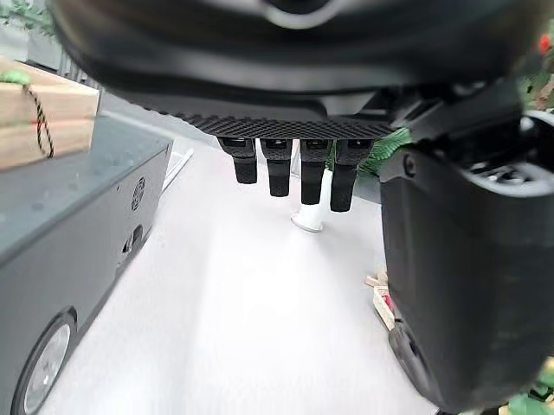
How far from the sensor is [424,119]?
6.0cm

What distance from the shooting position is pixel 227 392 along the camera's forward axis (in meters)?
0.65

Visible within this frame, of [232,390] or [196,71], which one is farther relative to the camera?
[232,390]

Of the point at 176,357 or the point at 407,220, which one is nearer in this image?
the point at 407,220

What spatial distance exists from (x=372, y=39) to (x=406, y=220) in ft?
0.16

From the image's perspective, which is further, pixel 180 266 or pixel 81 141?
pixel 180 266

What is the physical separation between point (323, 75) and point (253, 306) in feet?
3.17

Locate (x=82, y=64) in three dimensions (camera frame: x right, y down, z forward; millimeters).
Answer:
(-42, -31, 53)

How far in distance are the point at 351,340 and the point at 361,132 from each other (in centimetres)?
103.4

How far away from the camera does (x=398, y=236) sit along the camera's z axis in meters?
0.08

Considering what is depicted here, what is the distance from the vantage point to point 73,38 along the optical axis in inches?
1.90

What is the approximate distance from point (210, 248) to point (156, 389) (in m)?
0.62

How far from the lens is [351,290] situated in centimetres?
127.7

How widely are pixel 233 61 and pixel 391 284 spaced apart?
8.5 cm

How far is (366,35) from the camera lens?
0.150 ft

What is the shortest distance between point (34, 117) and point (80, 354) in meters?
0.50

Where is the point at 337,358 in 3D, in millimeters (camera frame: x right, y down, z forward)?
(155, 463, 866)

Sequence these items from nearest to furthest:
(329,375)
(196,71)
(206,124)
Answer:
(196,71), (206,124), (329,375)

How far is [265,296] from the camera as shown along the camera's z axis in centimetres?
101.4

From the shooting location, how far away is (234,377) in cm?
69.2

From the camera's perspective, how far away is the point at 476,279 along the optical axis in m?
0.06

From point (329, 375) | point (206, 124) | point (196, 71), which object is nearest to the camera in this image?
point (196, 71)

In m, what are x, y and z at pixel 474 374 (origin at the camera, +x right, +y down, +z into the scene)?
(0.050, 0.042, 0.071)
